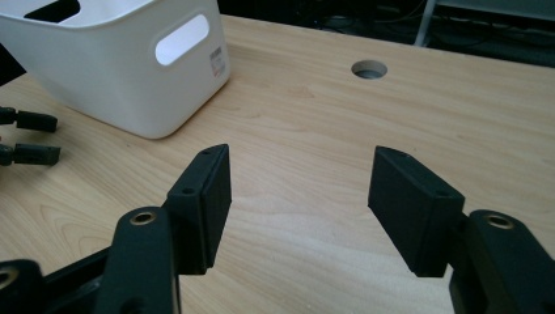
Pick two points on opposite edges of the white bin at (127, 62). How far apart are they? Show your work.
Physical span ~ 25.9 cm
Edges: (25, 69), (229, 69)
Apparent span = 229 - 25 = 204 px
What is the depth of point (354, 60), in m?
0.42
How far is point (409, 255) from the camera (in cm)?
8.0
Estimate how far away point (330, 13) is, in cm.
196.3
